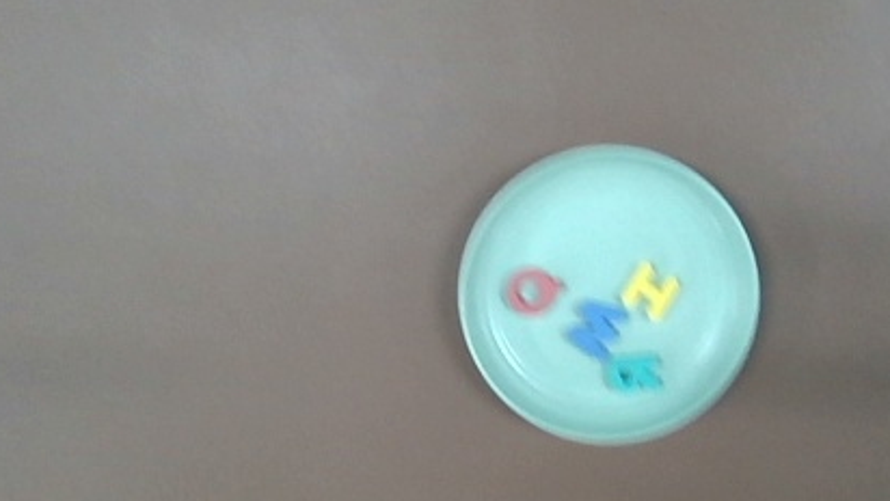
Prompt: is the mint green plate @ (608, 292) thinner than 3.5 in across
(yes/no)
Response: No.

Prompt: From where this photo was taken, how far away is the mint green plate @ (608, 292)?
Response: 0.580 m.

